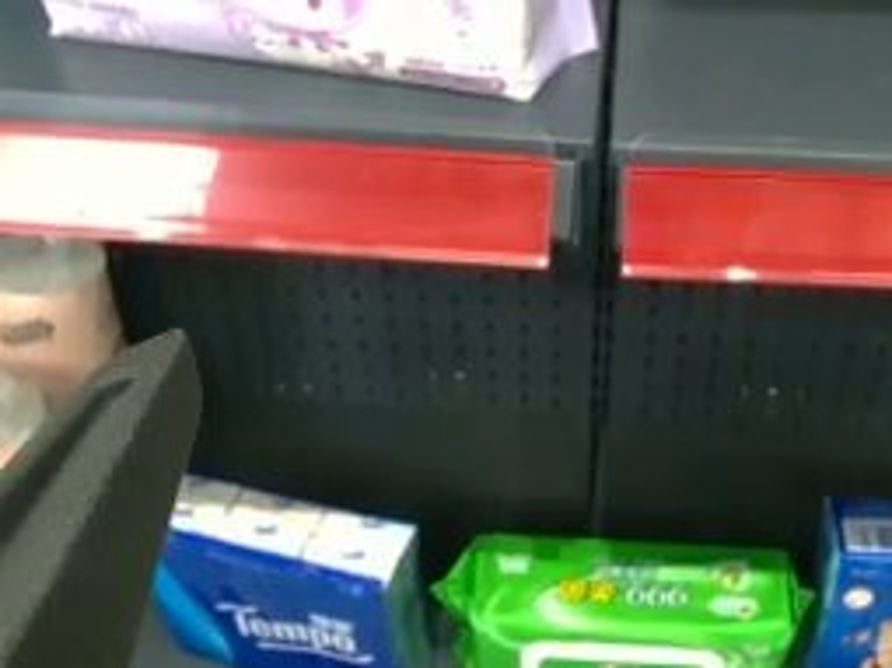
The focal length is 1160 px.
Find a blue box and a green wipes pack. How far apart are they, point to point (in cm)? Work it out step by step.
Blue box: pixel (285, 575), depth: about 59.2 cm
Green wipes pack: pixel (617, 627), depth: about 62.3 cm
Difference in the image plane: about 17.5 cm
Depth difference = 62.3 - 59.2 = 3.1 cm
Total distance = sqrt(difference in the image plane^2 + depth difference^2) = sqrt(17.5^2 + 3.1^2) = 17.8 cm
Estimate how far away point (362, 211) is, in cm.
40.4
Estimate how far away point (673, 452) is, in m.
0.829
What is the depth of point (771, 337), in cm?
77.1
